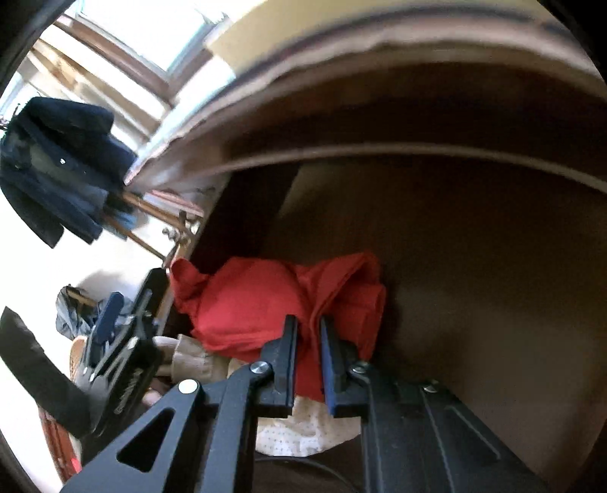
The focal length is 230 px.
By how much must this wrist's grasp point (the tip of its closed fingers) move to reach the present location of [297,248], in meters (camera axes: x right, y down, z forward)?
(-0.008, -0.049, 0.083)

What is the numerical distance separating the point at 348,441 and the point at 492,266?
0.152m

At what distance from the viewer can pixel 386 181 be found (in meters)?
0.187

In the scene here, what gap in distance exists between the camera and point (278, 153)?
0.112 metres

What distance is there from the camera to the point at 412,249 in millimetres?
156

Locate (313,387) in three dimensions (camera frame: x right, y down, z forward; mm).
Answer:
(4, 67, 112)

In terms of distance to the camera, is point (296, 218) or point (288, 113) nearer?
point (288, 113)

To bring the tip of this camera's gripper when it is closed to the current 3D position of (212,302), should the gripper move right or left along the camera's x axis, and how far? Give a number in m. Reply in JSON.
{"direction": "left", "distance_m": 0.066}

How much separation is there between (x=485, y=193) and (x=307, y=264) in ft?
0.526

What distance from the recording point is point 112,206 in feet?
3.033

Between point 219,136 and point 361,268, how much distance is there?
10.8 cm

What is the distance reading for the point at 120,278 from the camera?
123.8 centimetres

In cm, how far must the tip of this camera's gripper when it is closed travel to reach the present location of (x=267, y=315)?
2.4

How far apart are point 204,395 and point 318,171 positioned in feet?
0.740

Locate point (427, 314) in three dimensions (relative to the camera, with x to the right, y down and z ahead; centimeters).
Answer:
(7.9, 3.4, 13.5)

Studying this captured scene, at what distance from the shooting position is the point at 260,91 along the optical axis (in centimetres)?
6.7

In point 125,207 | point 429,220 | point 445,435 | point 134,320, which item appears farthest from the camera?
point 125,207

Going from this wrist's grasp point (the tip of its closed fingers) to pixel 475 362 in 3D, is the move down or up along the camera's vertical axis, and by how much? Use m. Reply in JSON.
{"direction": "down", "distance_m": 0.026}

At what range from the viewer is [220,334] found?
0.135m

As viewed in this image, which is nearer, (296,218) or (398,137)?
(398,137)

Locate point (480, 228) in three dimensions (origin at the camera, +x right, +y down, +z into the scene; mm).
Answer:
(124, -23, 130)

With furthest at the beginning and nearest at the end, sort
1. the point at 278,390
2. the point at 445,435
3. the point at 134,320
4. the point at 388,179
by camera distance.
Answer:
1. the point at 388,179
2. the point at 134,320
3. the point at 278,390
4. the point at 445,435

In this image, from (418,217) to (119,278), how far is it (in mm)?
1745

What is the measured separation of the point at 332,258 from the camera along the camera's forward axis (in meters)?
0.189

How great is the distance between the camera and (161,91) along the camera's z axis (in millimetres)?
834

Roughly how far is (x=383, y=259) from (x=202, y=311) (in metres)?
0.136
